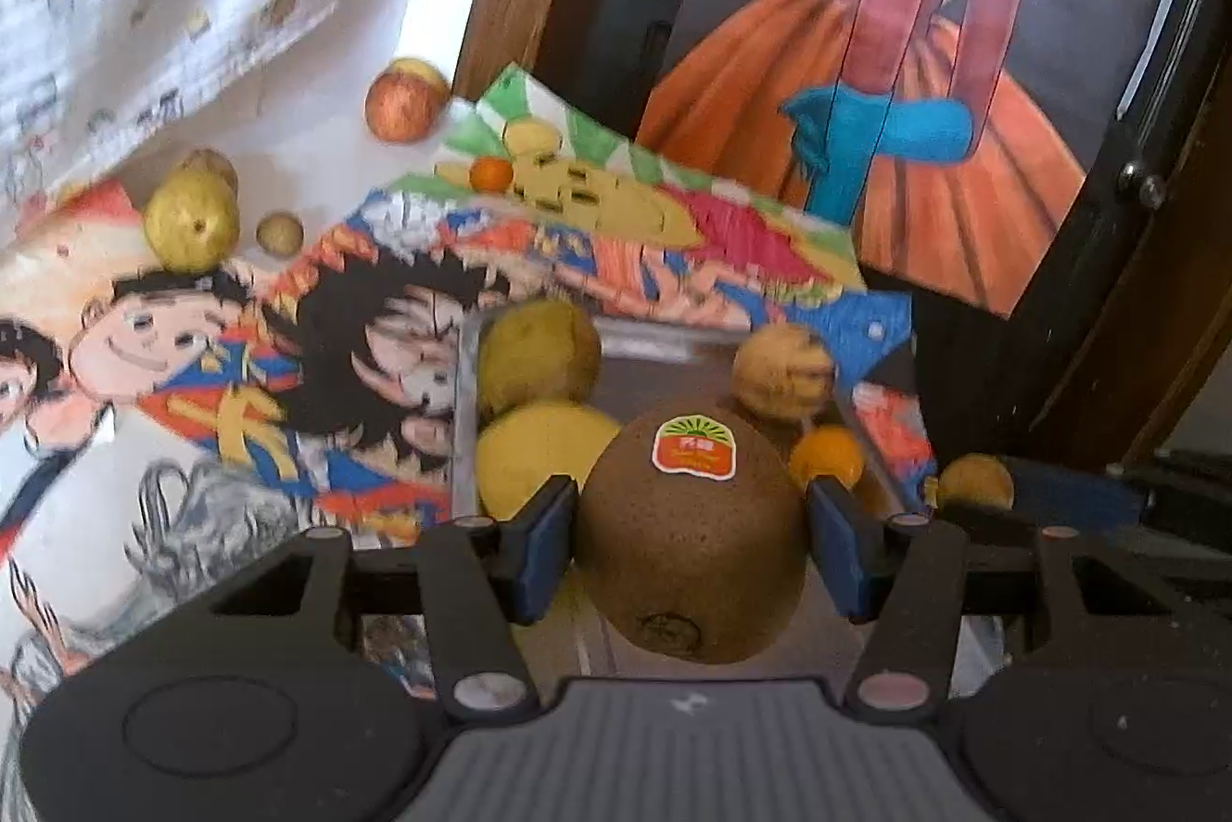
Going to the small round yellow-brown fruit at (194, 206) after the kiwi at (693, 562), would the gripper head left or right?
Answer:
Left
If an ultrasonic sensor beside the lens pinged both, which echo would return last: the kiwi or the small round yellow-brown fruit at (194, 206)?
Answer:
The small round yellow-brown fruit
Looking from the camera, on which side of the kiwi would you fail to find the small round yellow-brown fruit at (194, 206), right or left?
Answer:
Right
Assuming they are the same real size, which would fill less of this camera's frame, the kiwi or the small round yellow-brown fruit at (194, 206)?
Answer:
The small round yellow-brown fruit
